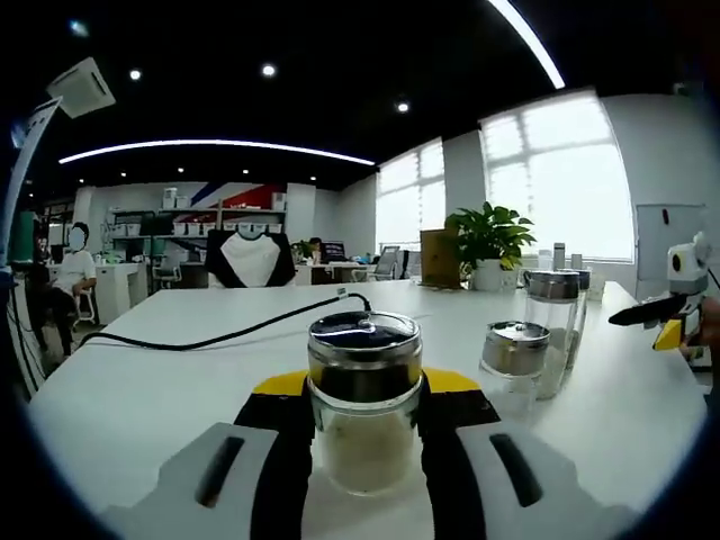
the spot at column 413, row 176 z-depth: 3.62 meters
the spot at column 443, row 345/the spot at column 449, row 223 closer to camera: The spot at column 443, row 345
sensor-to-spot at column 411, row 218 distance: 3.70 meters
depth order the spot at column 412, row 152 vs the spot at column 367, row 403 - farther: The spot at column 412, row 152
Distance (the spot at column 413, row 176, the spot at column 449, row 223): 2.99 meters
